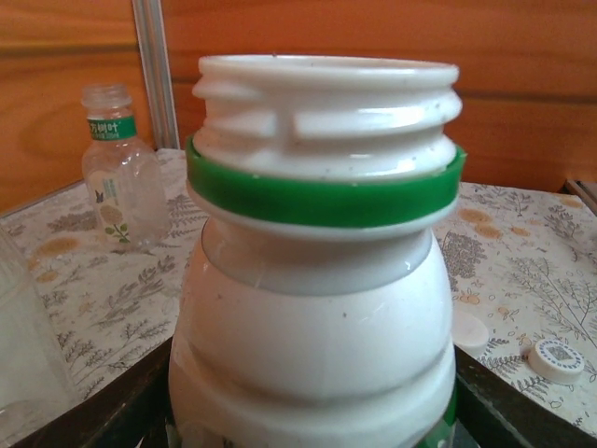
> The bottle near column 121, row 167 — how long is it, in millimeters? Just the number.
159
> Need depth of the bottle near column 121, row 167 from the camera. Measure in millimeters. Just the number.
336
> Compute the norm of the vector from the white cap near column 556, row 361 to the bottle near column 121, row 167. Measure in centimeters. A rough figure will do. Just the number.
38
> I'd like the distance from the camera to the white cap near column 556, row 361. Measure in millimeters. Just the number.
239
